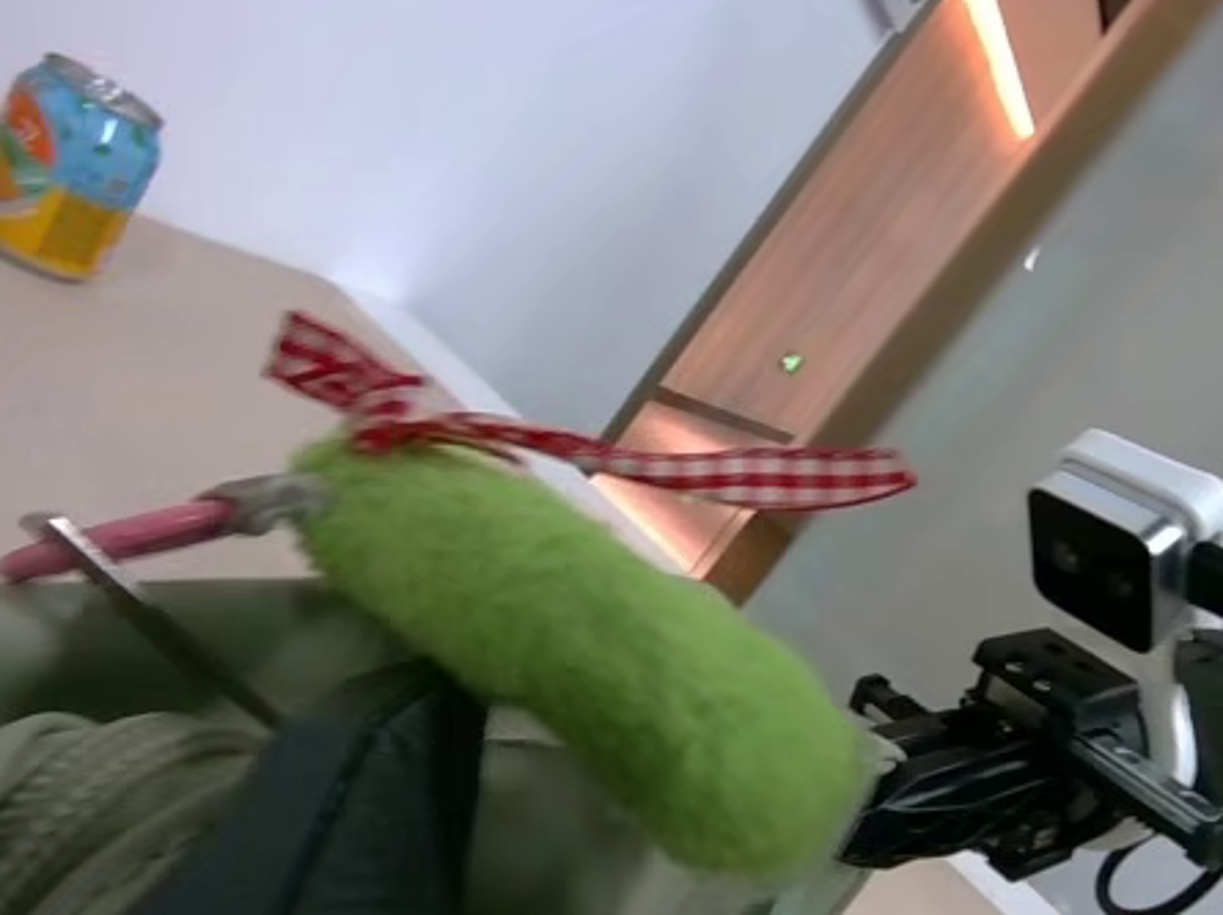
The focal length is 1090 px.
The breadth of the plush is about 16 mm.
